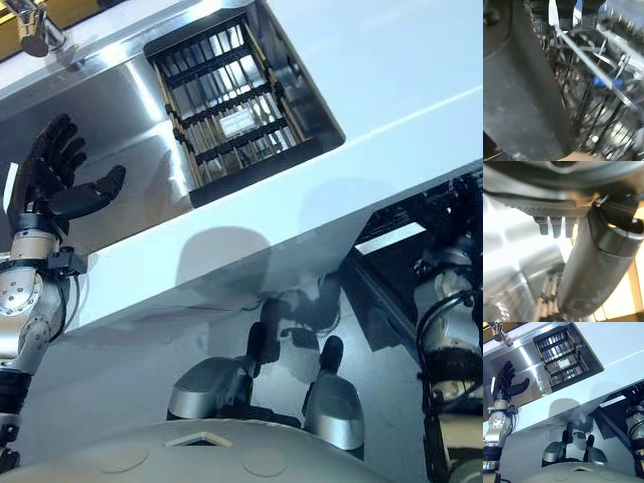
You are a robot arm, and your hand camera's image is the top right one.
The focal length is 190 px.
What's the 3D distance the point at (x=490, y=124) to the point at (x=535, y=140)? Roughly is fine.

2 cm

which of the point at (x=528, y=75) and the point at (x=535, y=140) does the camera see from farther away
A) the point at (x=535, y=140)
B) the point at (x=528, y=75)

A)

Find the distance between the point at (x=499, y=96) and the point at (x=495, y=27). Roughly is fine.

2 cm

